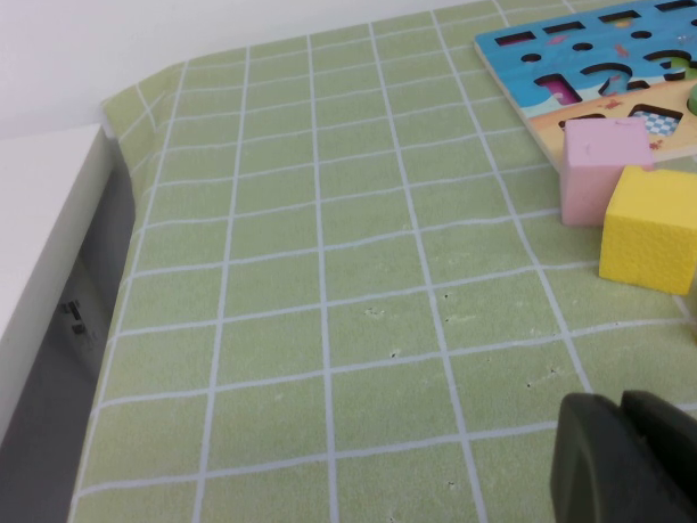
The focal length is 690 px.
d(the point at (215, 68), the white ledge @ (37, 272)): 24.8 cm.
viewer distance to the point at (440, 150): 45.5 cm.
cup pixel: Not in this picture.
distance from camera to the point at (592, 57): 51.8 cm.
